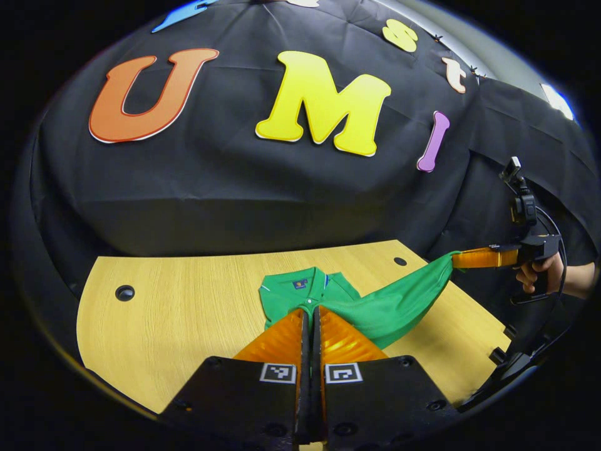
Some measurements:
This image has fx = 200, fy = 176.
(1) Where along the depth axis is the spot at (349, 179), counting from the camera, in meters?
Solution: 0.527 m
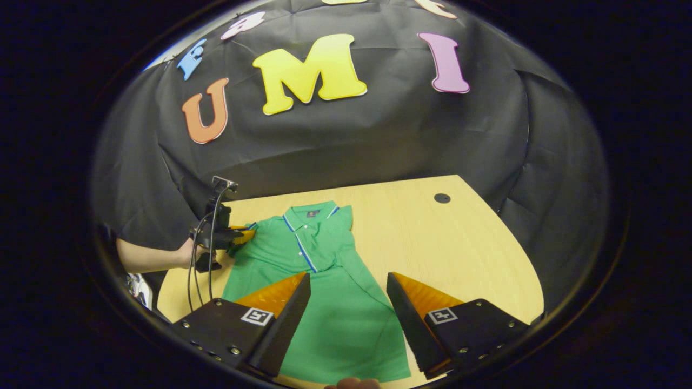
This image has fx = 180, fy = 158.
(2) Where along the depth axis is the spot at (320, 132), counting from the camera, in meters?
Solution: 0.507 m
